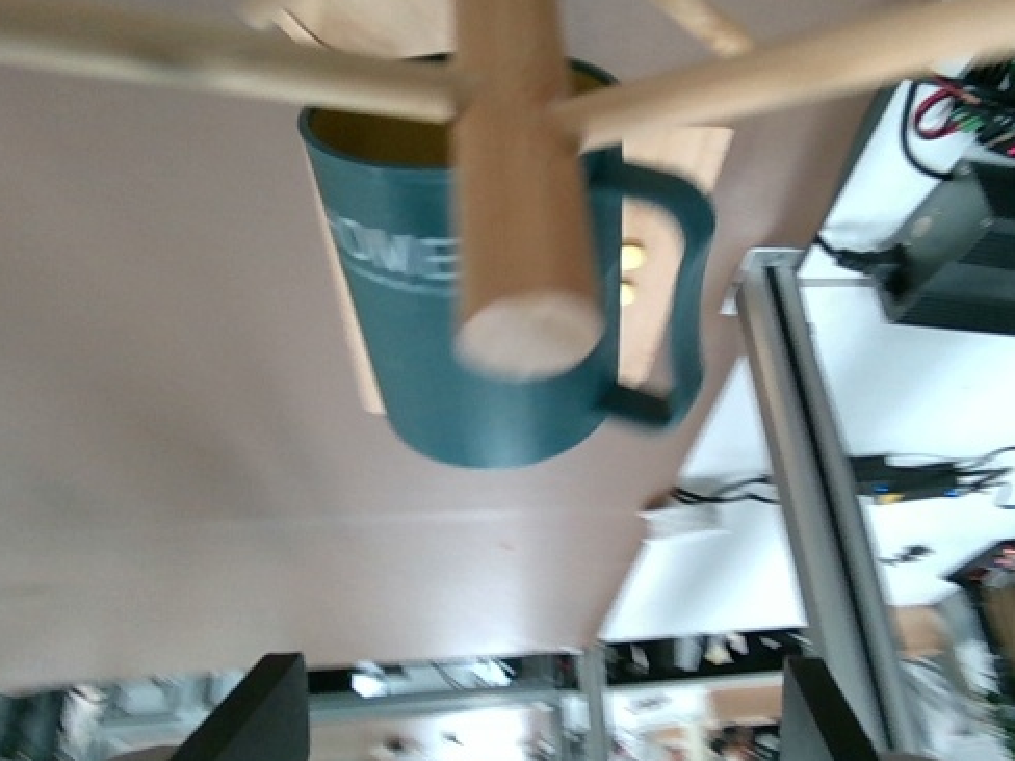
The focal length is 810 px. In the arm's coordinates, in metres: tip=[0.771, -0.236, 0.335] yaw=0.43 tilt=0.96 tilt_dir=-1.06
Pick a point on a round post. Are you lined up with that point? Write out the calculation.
Round post: pixel (514, 140)
Spot straight below the gripper: (517, 399)
Gap right in the picture ≈ 0.007 m
Gap up in the picture ≈ 0.076 m
Picture right, in the arm's axes = (cos(yaw), sin(yaw)) = (cos(0.43), sin(0.43)) = (0.909, 0.417)
Picture up, in the arm's axes = (-sin(yaw), cos(yaw)) = (-0.417, 0.909)
Move = gap right × picture right + gap up × picture up = 0.007 × (0.909, 0.417) + 0.076 × (-0.417, 0.909) = (-0.025, 0.072) m
Target = tip + move = (0.771, -0.236) + (-0.025, 0.072) = (0.746, -0.164) m
Distance to move = √((-0.025)² + 0.072²) = 0.076 m
Lined up (within 0.02 m)? 0.076 ≥ 0.02, so no
